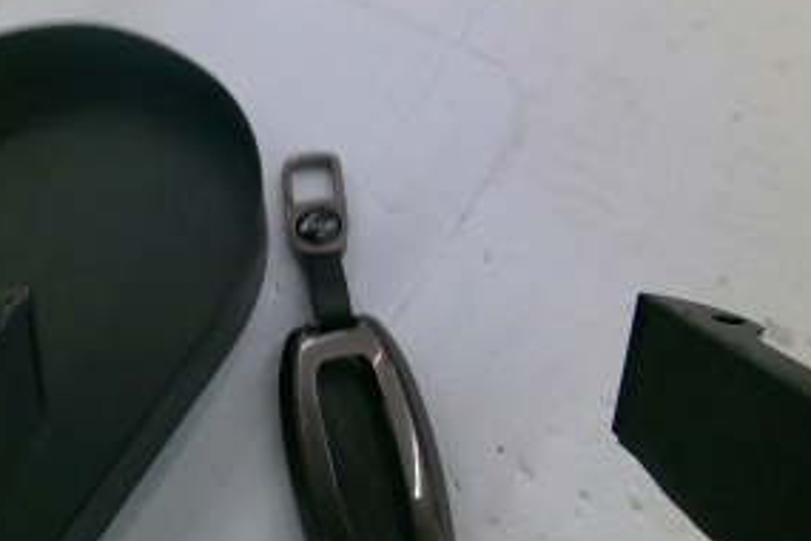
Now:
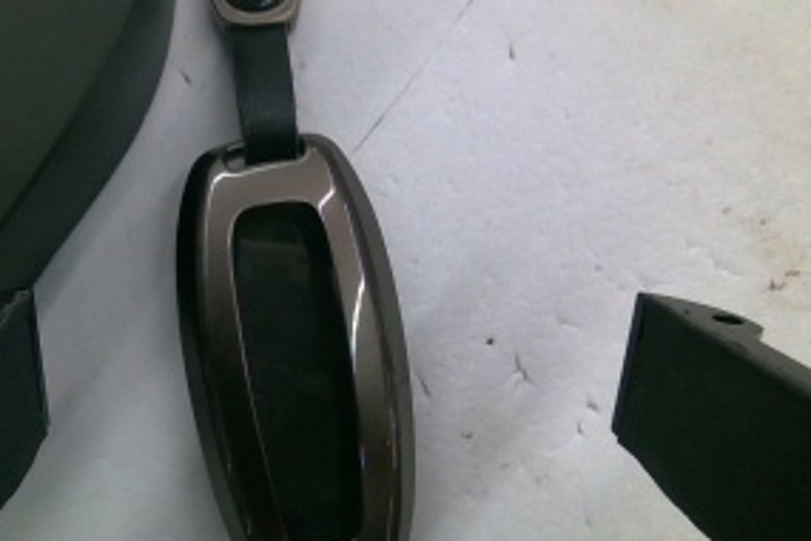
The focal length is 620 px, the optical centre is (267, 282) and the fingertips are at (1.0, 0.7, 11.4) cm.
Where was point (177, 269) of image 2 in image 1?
[280, 403]
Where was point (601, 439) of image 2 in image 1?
[596, 521]
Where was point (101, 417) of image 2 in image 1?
[228, 515]
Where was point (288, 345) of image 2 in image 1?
[358, 451]
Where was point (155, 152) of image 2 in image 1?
[259, 333]
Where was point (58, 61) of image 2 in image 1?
[197, 280]
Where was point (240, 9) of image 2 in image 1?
[310, 244]
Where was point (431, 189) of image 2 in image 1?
[444, 347]
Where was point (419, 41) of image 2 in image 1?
[425, 256]
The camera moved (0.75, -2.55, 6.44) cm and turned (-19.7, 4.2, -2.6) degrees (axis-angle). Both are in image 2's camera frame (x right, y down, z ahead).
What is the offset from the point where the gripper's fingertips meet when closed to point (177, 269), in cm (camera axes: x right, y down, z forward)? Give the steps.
Match in image 1: (280, 403)
Lens distortion: small
Corrected for the turn = (280, 403) rotated by (19.7, -4.2, 2.6) degrees = (234, 187)
Parallax in y = 187 - 269 = -82 px
Pixels from centre = 187 - 282 = -95 px
Depth = (focal length * move down - pixels from centre * move ahead) / parallax = (620 * (-2.55) - (-95) * 6.44) / (-82) = (-1581 - (-611.8)) / (-82) = -969.2 / (-82) = 11.8 cm
Right of the camera = (x - centre x) * depth / focal length = (177 - 267) * 11.8 / 620 = -1.7 cm
Down from the camera = (y - centre y) * depth / focal length = (269 - 282) * 11.8 / 620 = -0.2 cm
From the fingertips = (right, down, depth) - fingertips = (-1.7, -0.2, 11.8) - (1.0, 0.7, 11.4) = (-2.7, -0.9, 0.4) cm
If I closed now, would that point be between the fingertips? maybe
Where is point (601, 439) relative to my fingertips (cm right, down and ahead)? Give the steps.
Match in image 1: (596, 521)
Lens distortion: small
Corrected for the turn = (596, 521) rotated by (19.7, -4.2, 2.6) degrees = (514, 305)
Parallax in y = 305 - 439 = -134 px
Pixels from centre = 305 - 282 = 23 px
Depth = (focal length * move down - pixels from centre * move ahead) / parallax = (620 * (-2.55) - 23 * 6.44) / (-134) = (-1581 - 148.12) / (-134) = -1729.12 / (-134) = 12.9 cm
Right of the camera = (x - centre x) * depth / focal length = (601 - 267) * 12.9 / 620 = 6.9 cm
Down from the camera = (y - centre y) * depth / focal length = (439 - 282) * 12.9 / 620 = 3.3 cm
From the fingertips = (right, down, depth) - fingertips = (6.9, 3.3, 12.9) - (1.0, 0.7, 11.4) = (5.9, 2.6, 1.5) cm
If I closed now, would that point be between the fingertips? no
